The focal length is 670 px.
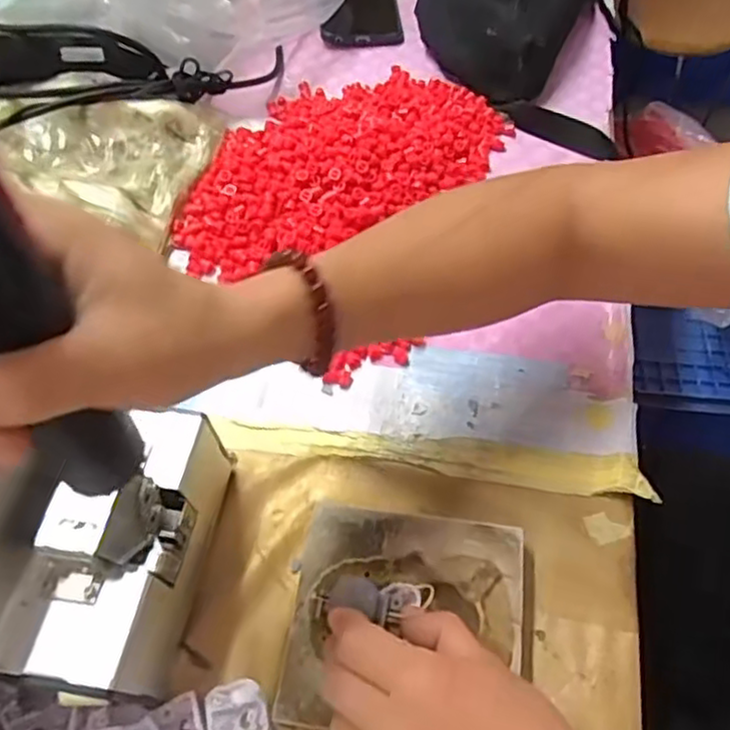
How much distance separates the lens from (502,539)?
37.1 centimetres

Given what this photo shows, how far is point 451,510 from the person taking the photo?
0.402 metres

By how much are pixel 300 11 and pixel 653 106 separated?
569 millimetres

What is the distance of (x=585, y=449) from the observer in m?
0.416

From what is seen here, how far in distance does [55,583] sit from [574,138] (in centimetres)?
47.3

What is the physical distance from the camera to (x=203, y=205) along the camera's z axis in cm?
50.1

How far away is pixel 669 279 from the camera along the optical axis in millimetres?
315

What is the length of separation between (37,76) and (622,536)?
0.548m

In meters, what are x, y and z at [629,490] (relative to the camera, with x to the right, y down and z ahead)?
(0.157, 0.073, 0.397)

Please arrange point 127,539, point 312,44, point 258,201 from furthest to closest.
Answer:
1. point 312,44
2. point 258,201
3. point 127,539

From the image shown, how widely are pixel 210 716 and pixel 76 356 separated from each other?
0.766 ft

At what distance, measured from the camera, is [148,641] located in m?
0.370

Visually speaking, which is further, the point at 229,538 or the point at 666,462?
the point at 666,462

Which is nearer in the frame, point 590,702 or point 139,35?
point 590,702

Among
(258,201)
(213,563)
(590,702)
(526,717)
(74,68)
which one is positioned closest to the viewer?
(526,717)

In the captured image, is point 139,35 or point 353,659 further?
point 139,35

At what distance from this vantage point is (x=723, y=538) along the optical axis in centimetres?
48.6

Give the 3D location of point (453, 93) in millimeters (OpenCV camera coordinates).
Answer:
(78, -240, 568)

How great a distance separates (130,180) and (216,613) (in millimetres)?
309

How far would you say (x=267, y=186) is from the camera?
501 millimetres

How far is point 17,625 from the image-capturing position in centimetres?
31.4

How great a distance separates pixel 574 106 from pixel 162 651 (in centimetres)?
50.8

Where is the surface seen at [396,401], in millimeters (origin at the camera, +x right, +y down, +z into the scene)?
(21, 22, 435)
